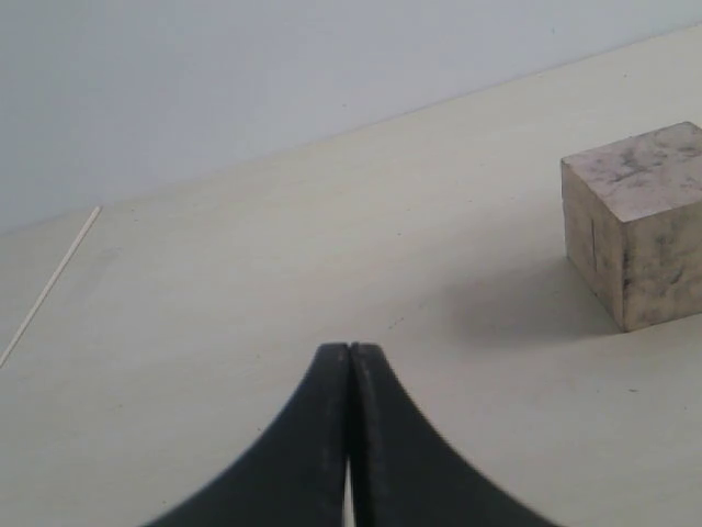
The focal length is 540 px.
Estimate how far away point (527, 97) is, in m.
0.592
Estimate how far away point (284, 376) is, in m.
0.369
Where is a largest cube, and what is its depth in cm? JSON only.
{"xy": [642, 220], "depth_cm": 26.5}
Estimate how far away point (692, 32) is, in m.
0.597
